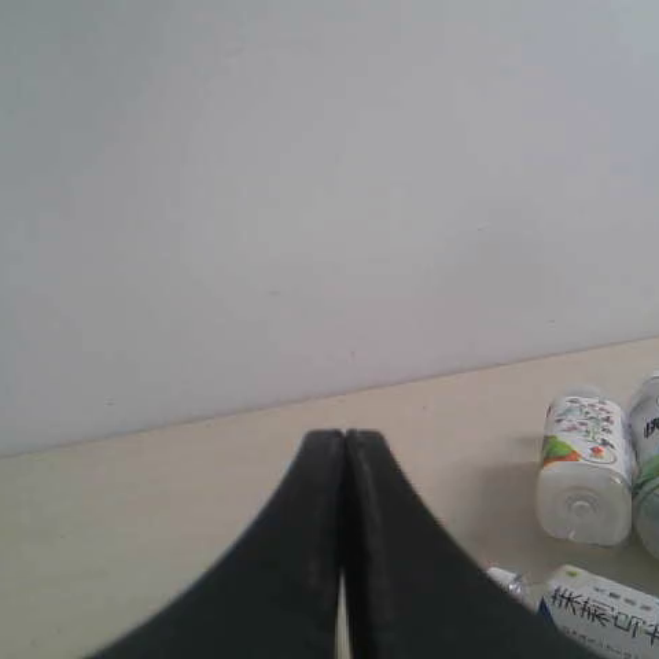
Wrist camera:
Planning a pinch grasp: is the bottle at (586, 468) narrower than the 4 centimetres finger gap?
Nope.
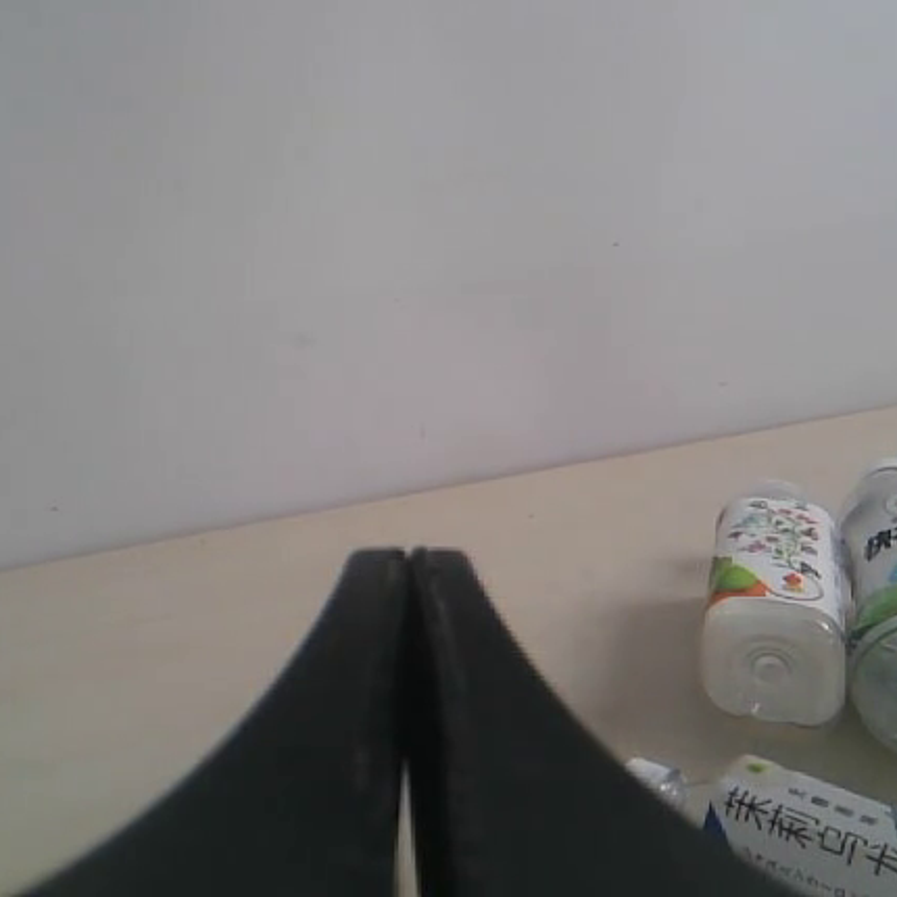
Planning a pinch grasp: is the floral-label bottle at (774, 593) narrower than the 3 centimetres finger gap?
Nope.
